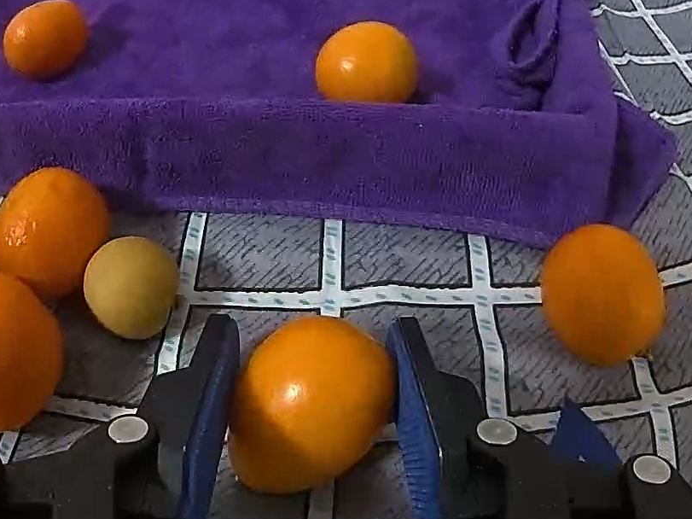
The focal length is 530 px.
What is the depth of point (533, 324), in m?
0.13
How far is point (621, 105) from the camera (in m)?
0.16
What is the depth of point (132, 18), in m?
0.25
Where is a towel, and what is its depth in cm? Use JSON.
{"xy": [191, 104], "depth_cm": 14.2}
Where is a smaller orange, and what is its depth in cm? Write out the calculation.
Location: (367, 61)
Edge pixels: (316, 60), (417, 63)
Size in the image = sqrt((417 - 316)^2 + (63 - 60)^2) = 101 px
Physical size: about 3.4 cm
Distance = focal length * physical size / size in the image = 530 * 3.4 / 101 = 17.8 cm
